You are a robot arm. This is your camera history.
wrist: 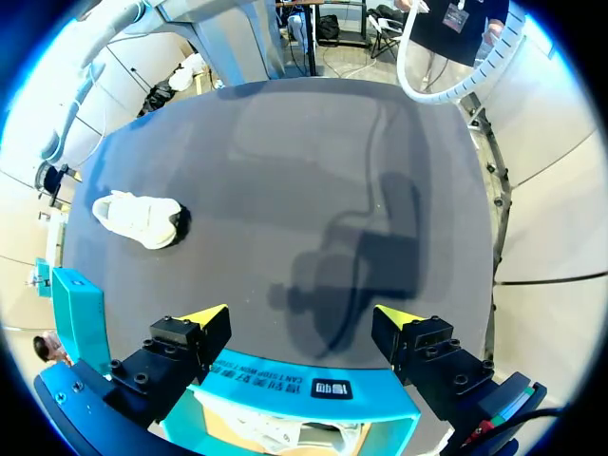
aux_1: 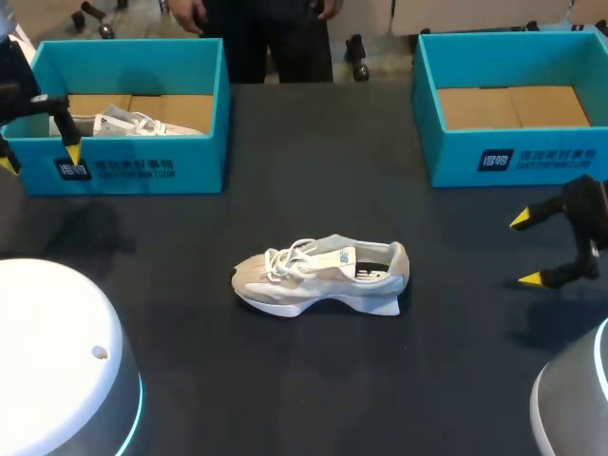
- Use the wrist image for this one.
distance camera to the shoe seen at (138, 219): 30.1cm
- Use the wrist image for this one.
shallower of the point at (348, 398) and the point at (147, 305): The point at (348, 398)
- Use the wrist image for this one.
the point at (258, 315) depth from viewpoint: 31.3cm
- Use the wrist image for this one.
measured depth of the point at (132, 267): 36.3cm
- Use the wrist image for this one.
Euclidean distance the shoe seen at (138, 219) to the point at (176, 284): 15.5cm
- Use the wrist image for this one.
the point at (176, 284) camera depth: 34.0cm
